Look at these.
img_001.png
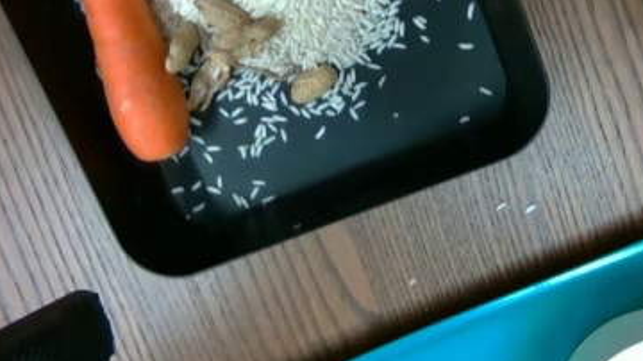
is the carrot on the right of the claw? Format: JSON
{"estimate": false}
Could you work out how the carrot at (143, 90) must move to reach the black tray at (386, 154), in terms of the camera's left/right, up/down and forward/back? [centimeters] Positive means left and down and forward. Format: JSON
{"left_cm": -10.1, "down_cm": 2.8, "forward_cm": 2.8}
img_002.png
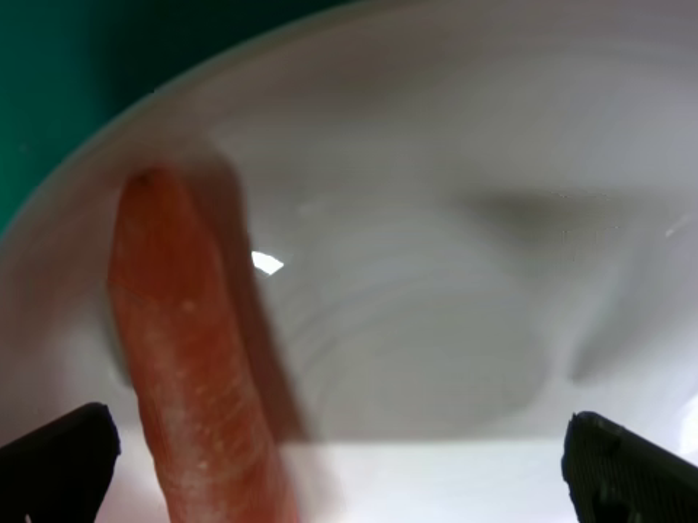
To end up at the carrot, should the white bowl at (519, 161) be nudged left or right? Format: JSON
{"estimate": "left"}
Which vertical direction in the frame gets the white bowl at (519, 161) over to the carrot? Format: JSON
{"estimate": "down"}
